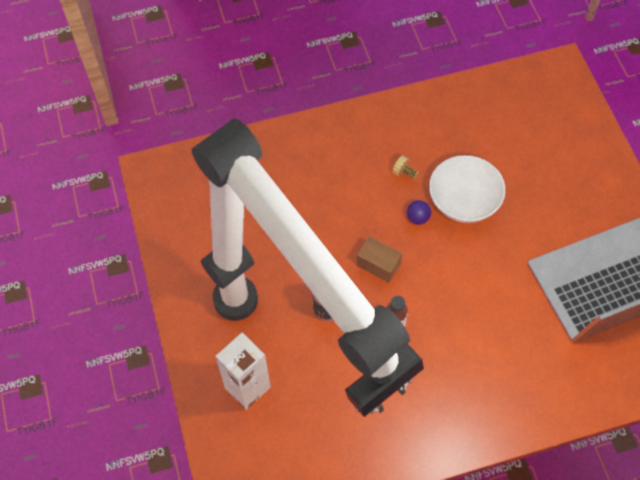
What is the depth value of the ball at pixel <418, 212>? Don't use digits.
two hundred fourteen centimetres
Along the viewing direction, how far away is the bolt at pixel <404, 168>? Don't use digits.
two hundred twenty-two centimetres
How far is the box at pixel <243, 370> from where the picture was taken? Don't use digits.
one hundred eighty-two centimetres
Tell me if the bowl at pixel <467, 189> is nearer to the camera than 400 centimetres. Reply YES or NO.
YES
camera to the spot at pixel <541, 127> distance pls
Don't use digits.
two hundred thirty centimetres
Depth estimate for the spot at pixel <394, 169>, please. Don't use digits.
two hundred twenty-one centimetres
Give an estimate of the distance between the ball at pixel <418, 212> and the bowl at pixel <467, 189>. Don't use digits.
sixteen centimetres
